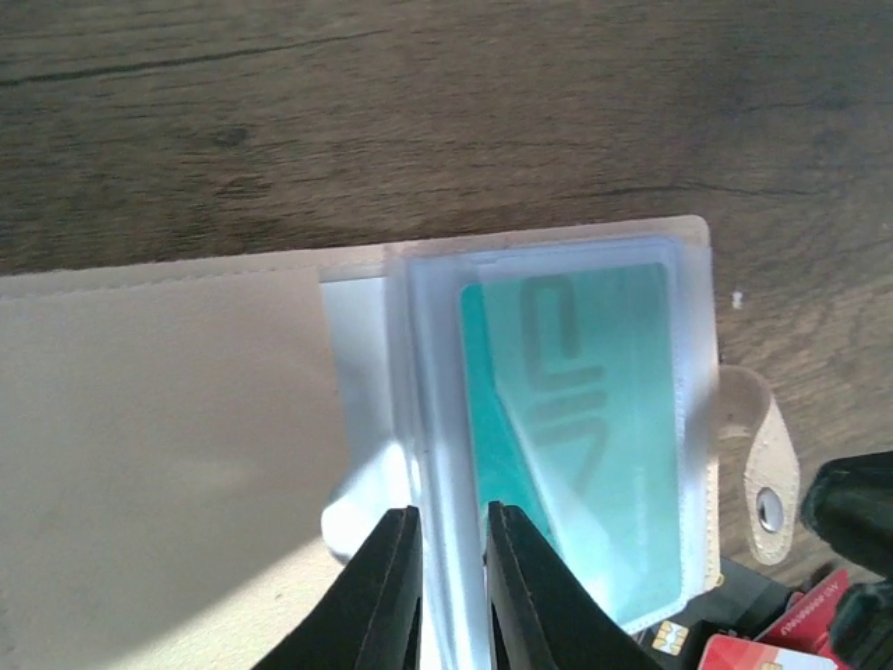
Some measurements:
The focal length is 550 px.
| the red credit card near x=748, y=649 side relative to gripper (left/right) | right |
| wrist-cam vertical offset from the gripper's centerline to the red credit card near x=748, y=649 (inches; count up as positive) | -3.1 |
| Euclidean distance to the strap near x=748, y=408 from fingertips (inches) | 3.5 |
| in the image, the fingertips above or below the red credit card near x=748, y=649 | above |
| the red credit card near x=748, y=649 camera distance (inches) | 6.3 |
